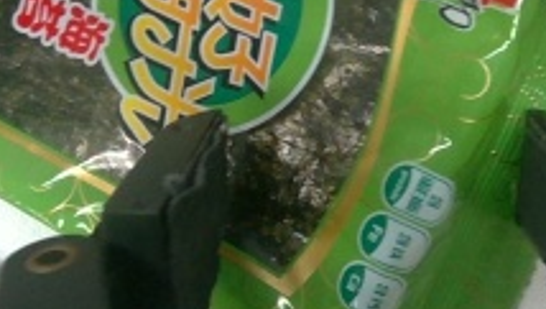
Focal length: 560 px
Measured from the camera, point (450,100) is 4 in away.
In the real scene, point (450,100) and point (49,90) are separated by 3 in, point to point.
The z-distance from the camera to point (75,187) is 5 in.
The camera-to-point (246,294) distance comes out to 4 in.
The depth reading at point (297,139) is 4 in.
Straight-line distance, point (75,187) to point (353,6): 3 in.
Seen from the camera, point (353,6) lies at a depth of 4 in.
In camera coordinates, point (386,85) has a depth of 4 in.
